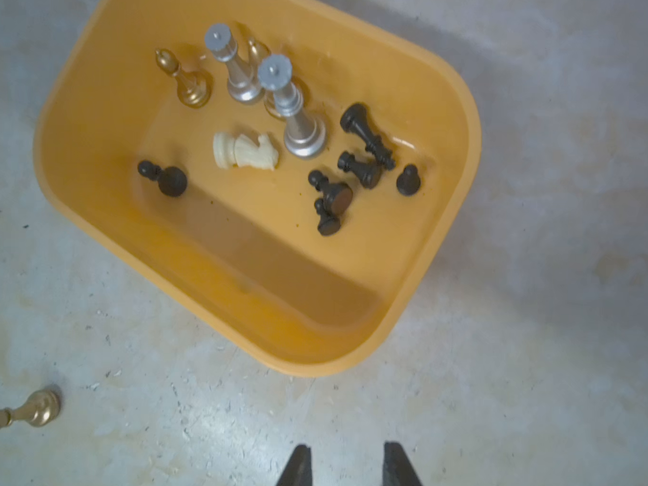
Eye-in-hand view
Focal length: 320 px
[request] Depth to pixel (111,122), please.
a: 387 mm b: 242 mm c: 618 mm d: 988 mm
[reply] b
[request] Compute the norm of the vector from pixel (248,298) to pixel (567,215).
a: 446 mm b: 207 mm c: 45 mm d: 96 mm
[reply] b
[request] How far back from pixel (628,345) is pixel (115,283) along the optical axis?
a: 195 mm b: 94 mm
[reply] b
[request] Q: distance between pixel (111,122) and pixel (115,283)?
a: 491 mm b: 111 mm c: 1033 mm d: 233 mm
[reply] b
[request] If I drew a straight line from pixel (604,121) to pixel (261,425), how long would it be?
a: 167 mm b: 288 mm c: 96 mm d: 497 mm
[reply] b
